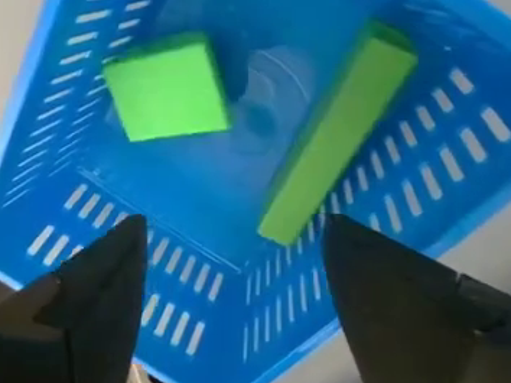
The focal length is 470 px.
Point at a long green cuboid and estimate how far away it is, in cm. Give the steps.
Pixel: (334, 136)
Edges: (274, 242), (399, 30)
Span in the image = √((399 − 274)² + (242 − 30)²) = 246 px
Actual span ≈ 7.8 cm
Distance = focal length × actual span / span in the image = 470 × 7.8 / 246 = 14.9 cm
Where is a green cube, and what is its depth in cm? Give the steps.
Pixel: (166, 88)
Edges: (151, 45), (182, 137)
Span in the image = √((182 − 151)² + (137 − 45)²) = 97 px
Actual span ≈ 3.1 cm
Distance = focal length × actual span / span in the image = 470 × 3.1 / 97 = 15.0 cm
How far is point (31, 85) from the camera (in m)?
0.121
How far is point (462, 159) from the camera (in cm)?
11.2
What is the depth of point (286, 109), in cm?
16.2
